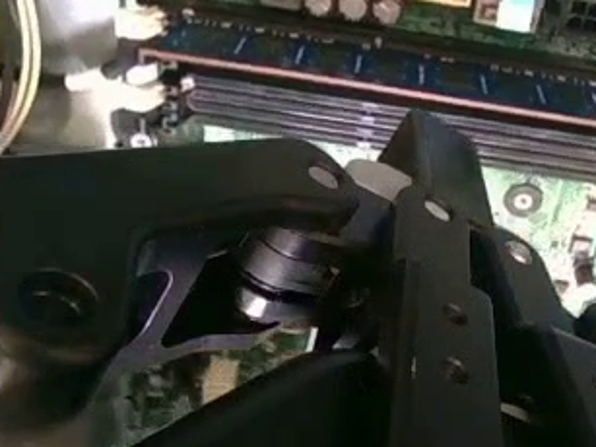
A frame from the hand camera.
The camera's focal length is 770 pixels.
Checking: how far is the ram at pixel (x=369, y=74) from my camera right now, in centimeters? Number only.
18.7

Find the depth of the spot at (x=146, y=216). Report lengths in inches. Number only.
3.5

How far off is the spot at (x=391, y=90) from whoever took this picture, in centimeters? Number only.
18.6

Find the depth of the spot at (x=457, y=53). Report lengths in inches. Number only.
7.9

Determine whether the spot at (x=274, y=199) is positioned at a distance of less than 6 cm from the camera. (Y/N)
N

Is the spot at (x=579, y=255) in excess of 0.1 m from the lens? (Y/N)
Y

